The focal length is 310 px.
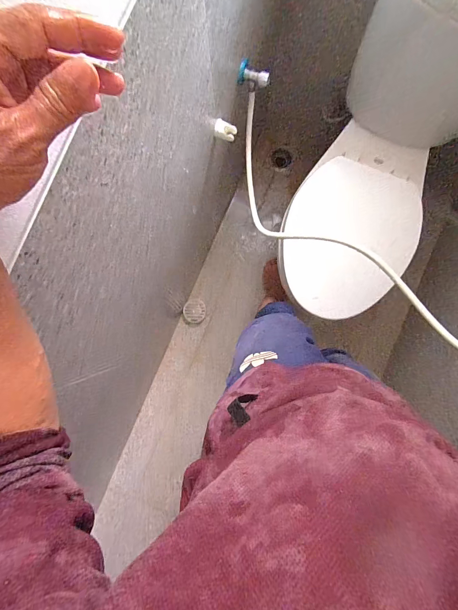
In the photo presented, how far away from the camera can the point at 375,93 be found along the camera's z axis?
0.724 metres

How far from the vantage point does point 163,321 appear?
3.648 feet

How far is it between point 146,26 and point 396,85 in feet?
2.061

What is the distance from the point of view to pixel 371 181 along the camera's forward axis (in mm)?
759

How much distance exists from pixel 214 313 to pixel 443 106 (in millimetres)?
847

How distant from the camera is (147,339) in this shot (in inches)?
43.50

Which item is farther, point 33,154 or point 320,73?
point 320,73

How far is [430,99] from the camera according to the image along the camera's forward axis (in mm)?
688

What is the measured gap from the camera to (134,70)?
33.6 cm

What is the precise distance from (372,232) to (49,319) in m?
0.732

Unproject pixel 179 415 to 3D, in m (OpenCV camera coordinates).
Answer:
(-0.179, 0.401, 1.124)

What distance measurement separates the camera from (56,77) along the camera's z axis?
164 millimetres

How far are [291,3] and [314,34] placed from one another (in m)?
0.096

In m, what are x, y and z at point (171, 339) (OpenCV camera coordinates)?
(-0.208, 0.125, 1.121)

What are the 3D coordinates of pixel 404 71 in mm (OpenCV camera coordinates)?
(381, -507, 670)

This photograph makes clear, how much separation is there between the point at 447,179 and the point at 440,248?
0.591 ft

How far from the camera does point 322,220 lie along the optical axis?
2.601 ft

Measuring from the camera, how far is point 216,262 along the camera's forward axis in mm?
1147

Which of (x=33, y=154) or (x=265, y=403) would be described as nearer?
(x=33, y=154)

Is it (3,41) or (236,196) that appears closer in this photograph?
(3,41)

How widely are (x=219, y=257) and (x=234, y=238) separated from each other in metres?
0.089

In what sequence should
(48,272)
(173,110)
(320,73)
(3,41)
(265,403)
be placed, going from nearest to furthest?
(3,41) < (48,272) < (265,403) < (173,110) < (320,73)

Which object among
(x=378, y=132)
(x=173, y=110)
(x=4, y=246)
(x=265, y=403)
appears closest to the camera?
(x=4, y=246)
